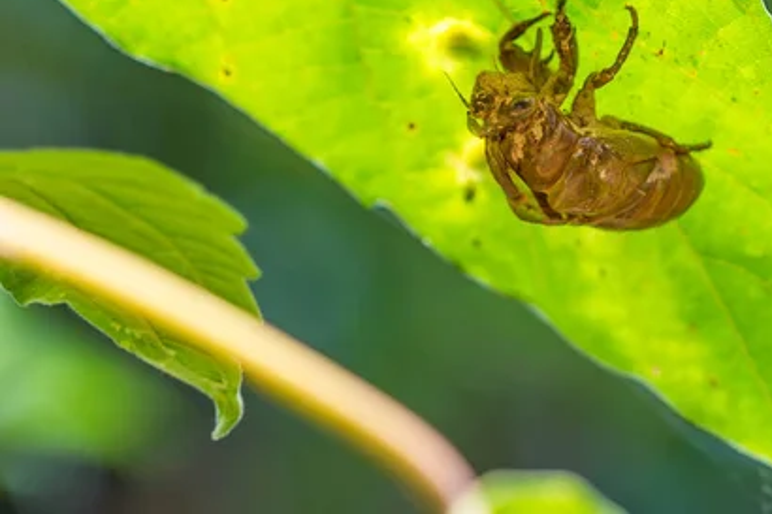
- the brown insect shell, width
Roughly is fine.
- 10 mm.
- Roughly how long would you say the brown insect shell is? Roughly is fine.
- 25 mm.
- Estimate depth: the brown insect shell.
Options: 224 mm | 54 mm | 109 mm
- 224 mm
